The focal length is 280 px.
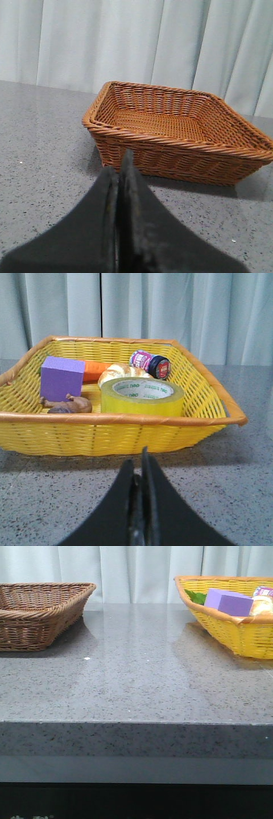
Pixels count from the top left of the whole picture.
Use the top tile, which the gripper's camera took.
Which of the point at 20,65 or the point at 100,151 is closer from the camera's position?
the point at 100,151

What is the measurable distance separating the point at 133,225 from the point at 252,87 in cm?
80.4

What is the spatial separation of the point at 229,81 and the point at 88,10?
16.62 inches

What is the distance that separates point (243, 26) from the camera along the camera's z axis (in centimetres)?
72.7

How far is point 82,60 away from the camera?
750 millimetres

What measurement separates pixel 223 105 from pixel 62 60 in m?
0.45

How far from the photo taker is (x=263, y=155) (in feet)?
1.04

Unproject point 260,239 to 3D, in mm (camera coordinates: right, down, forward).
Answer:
(119, 99, 282)

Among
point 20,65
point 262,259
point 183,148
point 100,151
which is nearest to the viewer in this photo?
point 262,259

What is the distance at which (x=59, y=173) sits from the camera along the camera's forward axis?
33.6cm

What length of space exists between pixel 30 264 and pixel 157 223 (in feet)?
0.10

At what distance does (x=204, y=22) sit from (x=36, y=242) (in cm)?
76.1

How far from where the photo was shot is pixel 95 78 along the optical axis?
77.0 cm

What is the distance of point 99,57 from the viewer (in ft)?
2.46

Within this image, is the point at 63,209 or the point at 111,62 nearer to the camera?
the point at 63,209

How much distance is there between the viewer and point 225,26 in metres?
0.72

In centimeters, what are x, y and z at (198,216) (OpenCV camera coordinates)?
(6.5, 8.3, 30.2)

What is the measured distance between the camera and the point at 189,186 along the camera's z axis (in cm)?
35.7

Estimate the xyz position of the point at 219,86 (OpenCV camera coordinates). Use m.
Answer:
(0.230, -0.138, 0.781)

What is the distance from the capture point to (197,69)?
0.76 m

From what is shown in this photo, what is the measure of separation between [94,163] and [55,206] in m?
0.11

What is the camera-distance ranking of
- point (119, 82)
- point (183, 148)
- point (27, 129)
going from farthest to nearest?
point (119, 82)
point (27, 129)
point (183, 148)

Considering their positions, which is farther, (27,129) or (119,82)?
(119,82)
